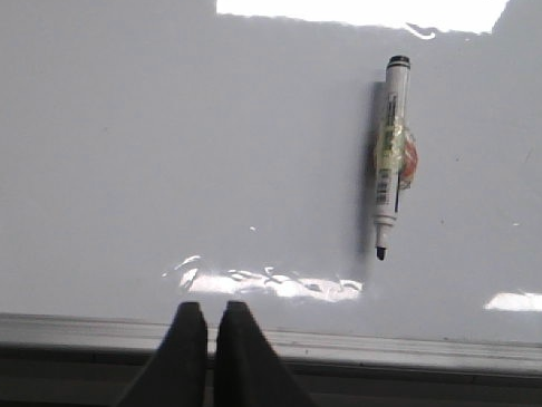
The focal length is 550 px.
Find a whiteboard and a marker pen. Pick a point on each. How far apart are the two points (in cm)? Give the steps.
Whiteboard: at (88, 143), depth ≈ 35.0 cm
Marker pen: at (390, 135), depth ≈ 34.8 cm
Gap across the image ≈ 19.1 cm
Depth gap = 35.0 − 34.8 = 0.2 cm
Total distance = √(gap across the image² + depth gap²) = √(19.1² + 0.2²) = 19.1 cm
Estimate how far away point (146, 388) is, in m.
0.08
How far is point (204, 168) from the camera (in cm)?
35.4
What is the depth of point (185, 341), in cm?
9.3
